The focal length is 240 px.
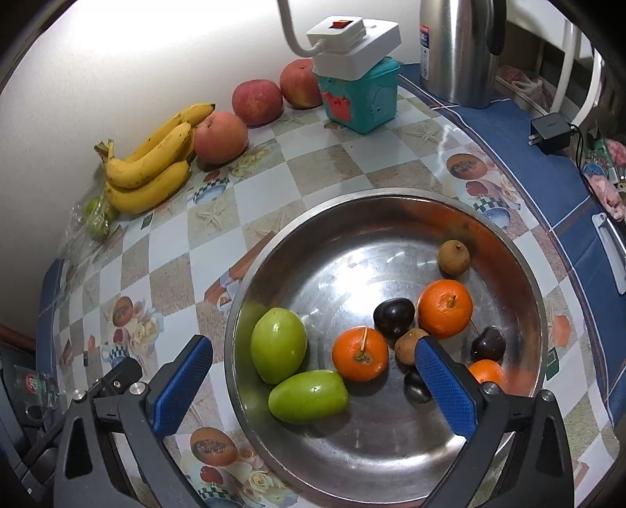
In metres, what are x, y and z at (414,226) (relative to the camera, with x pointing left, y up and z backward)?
(-0.082, 0.034, -0.177)

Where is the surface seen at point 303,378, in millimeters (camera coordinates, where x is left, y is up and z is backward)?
(5, -69, -139)

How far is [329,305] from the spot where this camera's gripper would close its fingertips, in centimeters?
5.4

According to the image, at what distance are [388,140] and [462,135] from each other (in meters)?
0.098

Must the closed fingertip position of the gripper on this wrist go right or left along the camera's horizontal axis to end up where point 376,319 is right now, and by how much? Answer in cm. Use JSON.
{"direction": "right", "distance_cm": 4.2}

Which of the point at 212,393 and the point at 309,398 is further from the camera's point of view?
the point at 212,393

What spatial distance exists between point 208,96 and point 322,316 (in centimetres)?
38.0

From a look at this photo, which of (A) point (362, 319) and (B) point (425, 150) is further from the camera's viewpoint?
(B) point (425, 150)

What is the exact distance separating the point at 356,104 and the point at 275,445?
0.310 metres

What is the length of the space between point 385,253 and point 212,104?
30.9cm

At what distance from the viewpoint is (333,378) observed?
0.448 ft

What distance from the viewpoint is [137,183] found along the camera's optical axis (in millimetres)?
252

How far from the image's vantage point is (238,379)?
14.6 centimetres

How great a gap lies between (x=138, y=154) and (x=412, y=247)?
0.379 metres

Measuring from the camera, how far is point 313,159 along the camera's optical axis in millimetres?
242

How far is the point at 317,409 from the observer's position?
129 mm

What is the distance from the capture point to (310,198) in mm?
221

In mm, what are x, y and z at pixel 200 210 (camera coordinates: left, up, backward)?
(128, 67, -251)

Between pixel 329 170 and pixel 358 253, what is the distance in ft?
0.327

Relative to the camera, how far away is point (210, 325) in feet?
0.650

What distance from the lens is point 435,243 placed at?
17.4 centimetres

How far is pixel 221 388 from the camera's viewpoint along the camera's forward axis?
17.5 centimetres

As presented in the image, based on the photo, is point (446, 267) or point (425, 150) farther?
point (425, 150)

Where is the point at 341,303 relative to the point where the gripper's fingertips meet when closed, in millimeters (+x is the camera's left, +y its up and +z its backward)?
(-22, 11, -51)

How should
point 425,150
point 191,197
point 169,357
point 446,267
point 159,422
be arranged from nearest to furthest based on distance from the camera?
point 159,422 < point 446,267 < point 169,357 < point 425,150 < point 191,197

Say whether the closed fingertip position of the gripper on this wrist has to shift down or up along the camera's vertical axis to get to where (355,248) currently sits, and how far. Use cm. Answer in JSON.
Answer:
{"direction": "up", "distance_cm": 5.3}

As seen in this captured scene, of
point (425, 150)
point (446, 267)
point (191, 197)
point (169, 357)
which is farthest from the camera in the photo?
point (191, 197)
